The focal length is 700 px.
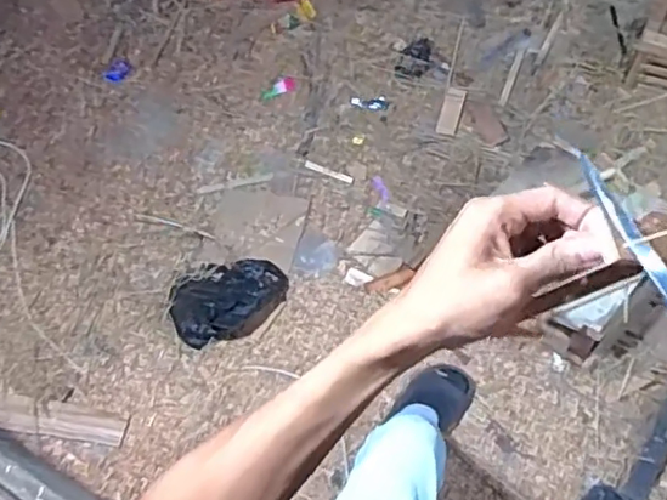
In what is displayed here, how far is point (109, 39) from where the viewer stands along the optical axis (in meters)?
1.69

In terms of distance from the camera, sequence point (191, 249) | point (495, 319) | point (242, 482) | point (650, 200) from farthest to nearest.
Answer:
point (191, 249) > point (650, 200) > point (242, 482) > point (495, 319)

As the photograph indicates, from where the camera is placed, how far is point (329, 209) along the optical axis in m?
1.49

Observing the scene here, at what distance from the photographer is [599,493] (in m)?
1.20

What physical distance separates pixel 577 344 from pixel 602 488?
258 millimetres

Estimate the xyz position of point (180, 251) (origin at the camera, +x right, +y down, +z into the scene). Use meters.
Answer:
(-0.314, 0.004, 1.428)

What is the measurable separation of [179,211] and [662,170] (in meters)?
1.02

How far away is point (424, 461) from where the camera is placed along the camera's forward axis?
765 millimetres

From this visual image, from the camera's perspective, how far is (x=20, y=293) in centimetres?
137.8

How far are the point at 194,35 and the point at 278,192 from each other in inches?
18.70

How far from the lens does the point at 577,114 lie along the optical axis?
154.4 centimetres

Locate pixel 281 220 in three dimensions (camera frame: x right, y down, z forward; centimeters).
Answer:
(-11.1, -6.2, 147.4)

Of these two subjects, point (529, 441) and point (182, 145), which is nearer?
point (529, 441)

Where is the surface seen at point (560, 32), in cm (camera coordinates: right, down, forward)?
(53.1, -50.9, 163.1)

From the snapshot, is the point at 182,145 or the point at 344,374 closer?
the point at 344,374

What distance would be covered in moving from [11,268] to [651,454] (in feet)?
4.11

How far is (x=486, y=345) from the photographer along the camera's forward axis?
133.4 centimetres

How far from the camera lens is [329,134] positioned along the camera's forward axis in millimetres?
1574

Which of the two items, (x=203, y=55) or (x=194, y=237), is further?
(x=203, y=55)

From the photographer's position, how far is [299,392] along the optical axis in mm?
398

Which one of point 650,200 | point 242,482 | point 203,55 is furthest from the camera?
point 203,55

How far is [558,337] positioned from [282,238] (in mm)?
580

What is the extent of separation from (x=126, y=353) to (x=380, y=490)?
2.464 ft
